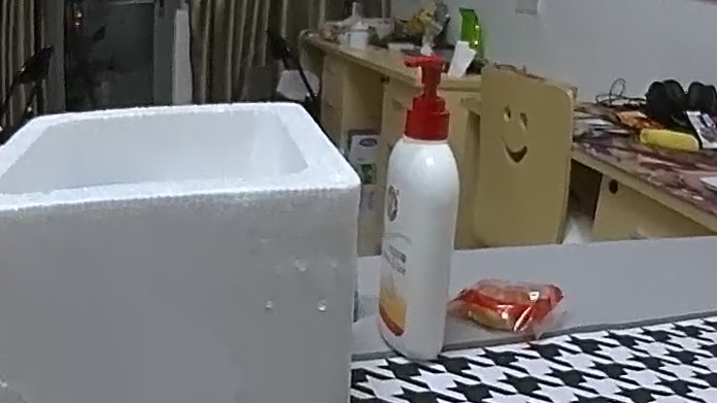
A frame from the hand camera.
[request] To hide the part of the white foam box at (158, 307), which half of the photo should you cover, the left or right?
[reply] left
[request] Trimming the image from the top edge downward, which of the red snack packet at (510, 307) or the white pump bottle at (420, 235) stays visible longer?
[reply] the red snack packet
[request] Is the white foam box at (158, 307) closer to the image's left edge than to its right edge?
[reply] yes
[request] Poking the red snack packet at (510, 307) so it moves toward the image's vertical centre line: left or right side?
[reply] right
